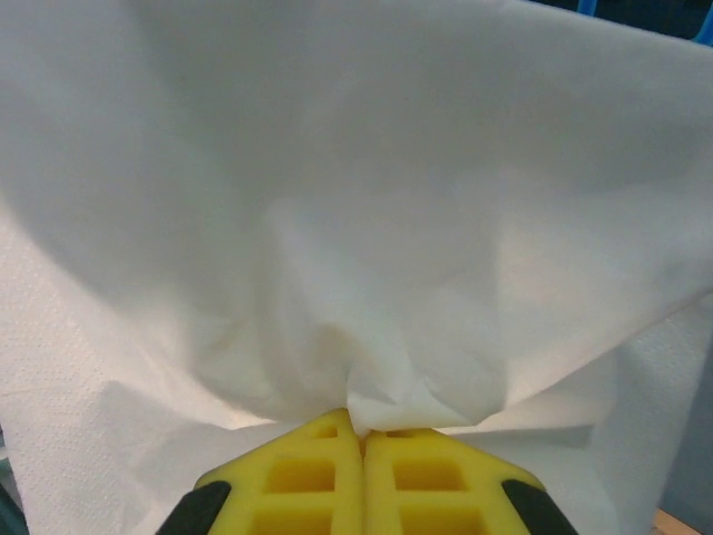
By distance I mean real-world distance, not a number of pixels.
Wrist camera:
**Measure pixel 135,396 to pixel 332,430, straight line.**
~5.8 cm

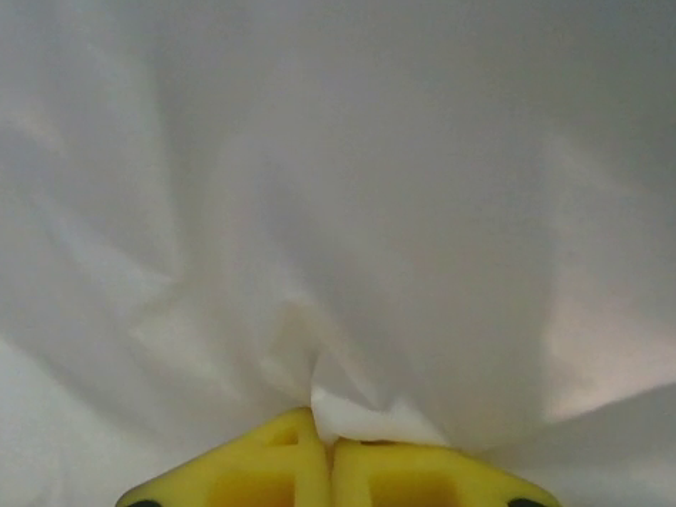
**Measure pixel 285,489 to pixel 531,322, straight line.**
~4.3 cm

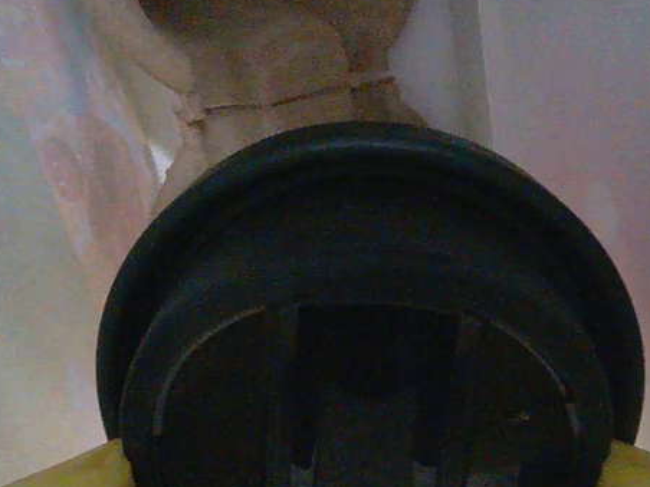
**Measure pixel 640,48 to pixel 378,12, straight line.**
~8.2 cm

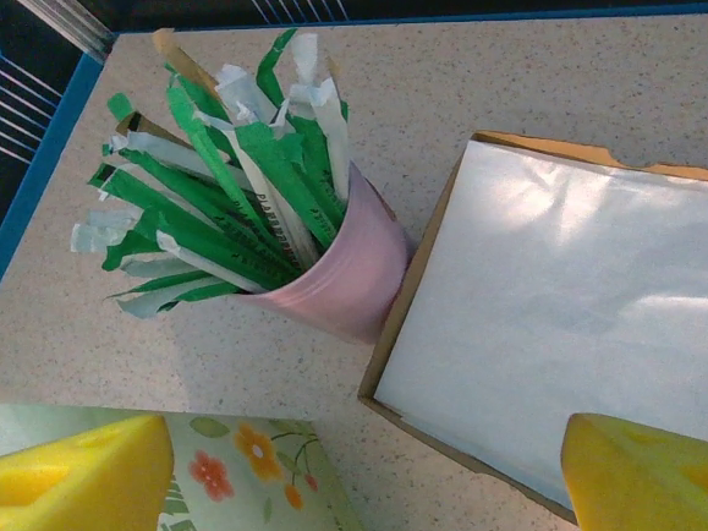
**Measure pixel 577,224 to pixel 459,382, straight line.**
~13.3 cm

